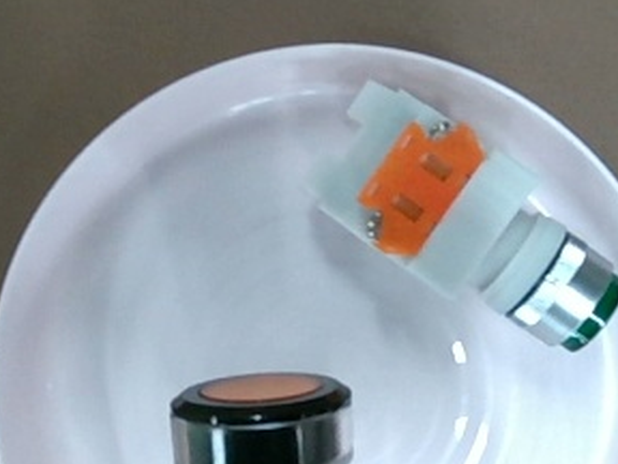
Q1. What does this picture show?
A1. A round white plate on a brown surface, with a white and orange component that has a metal end with green on it, and a black and silver cylinder with an orange top at the bottom edge.

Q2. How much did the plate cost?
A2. Can't tell from the photo.

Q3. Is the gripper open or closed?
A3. Can't tell; no gripper fingers are clearly visible.

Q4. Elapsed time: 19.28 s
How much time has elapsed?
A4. 19.28 s

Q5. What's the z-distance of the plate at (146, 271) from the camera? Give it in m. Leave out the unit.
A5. 0.233

